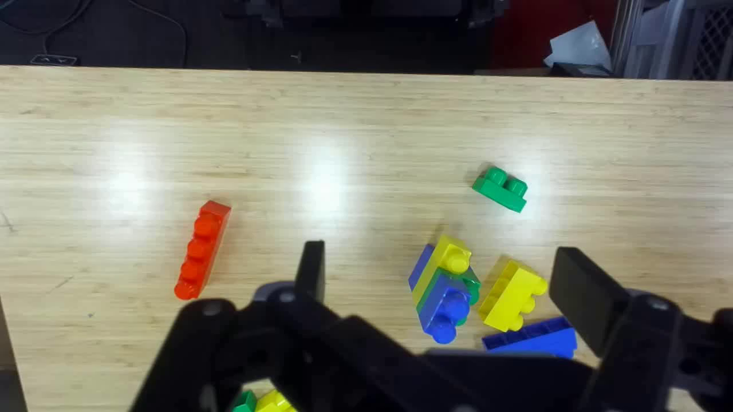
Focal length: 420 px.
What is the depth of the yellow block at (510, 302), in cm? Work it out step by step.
True span ≈ 9.6 cm
Opposite edges: (494, 327), (531, 270)
Span in pixels = √((531 - 494)² + (327 - 270)²) = 68 px
Distance = focal length · true span / span in pixels = 420 · 9.6 / 68 = 59.3 cm
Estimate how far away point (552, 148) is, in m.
0.555
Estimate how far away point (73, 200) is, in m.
0.558
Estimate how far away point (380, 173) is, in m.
0.559
